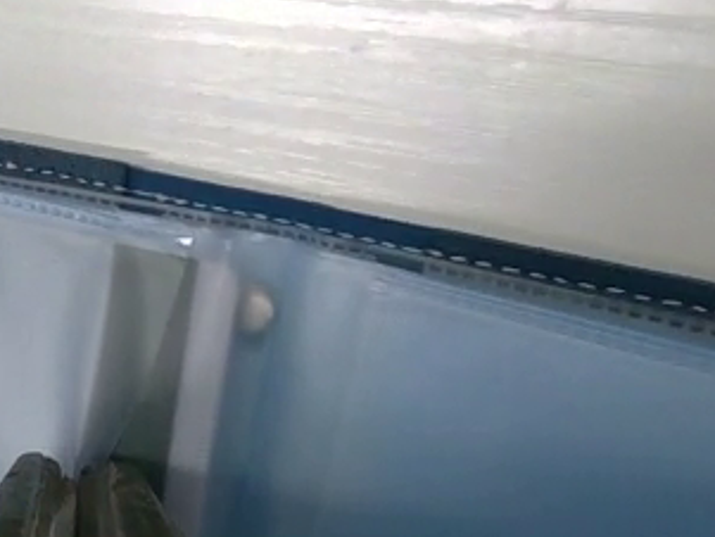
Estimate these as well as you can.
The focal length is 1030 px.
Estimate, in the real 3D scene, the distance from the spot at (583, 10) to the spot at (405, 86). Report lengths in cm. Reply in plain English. From the spot at (583, 10) to the spot at (405, 86) it is 2.2 cm.
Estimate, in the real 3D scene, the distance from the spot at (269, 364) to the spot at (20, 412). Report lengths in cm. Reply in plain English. From the spot at (269, 364) to the spot at (20, 412) it is 4.1 cm.
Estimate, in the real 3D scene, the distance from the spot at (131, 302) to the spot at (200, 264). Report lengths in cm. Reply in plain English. From the spot at (131, 302) to the spot at (200, 264) it is 1.2 cm.
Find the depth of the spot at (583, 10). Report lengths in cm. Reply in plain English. Along the camera's viewing axis, the spot at (583, 10) is 13.8 cm out.
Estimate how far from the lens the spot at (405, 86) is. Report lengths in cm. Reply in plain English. By my estimate, the spot at (405, 86) is 14.3 cm from the camera.
